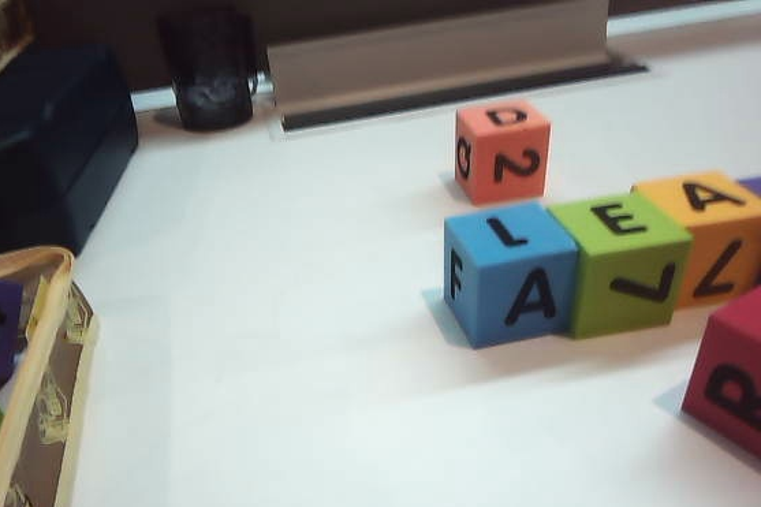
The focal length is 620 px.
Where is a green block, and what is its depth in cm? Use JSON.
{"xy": [634, 249], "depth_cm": 28.5}
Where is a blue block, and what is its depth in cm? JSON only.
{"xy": [510, 256], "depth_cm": 29.0}
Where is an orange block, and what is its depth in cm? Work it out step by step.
Location: (502, 151)
Edges: (455, 153), (547, 153)
Span in the image = 547 − 455 = 92 px
Physical span ≈ 6.4 cm
Distance from the camera = focal length × physical span ÷ span in the image = 620 × 6.4 ÷ 92 = 43.1 cm
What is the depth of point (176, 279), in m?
0.403
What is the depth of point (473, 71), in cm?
68.0
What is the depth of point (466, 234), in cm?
30.9
